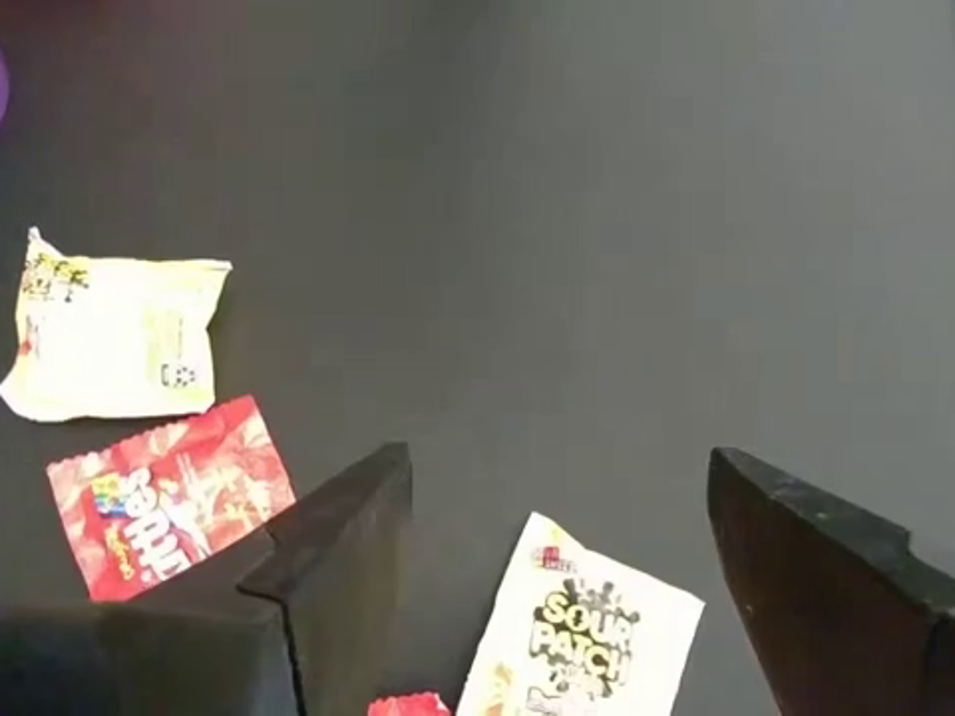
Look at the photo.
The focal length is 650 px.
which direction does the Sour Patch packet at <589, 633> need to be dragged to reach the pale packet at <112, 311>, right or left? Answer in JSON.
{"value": "left"}
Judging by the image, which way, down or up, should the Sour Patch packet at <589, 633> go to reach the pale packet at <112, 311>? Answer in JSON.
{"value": "up"}
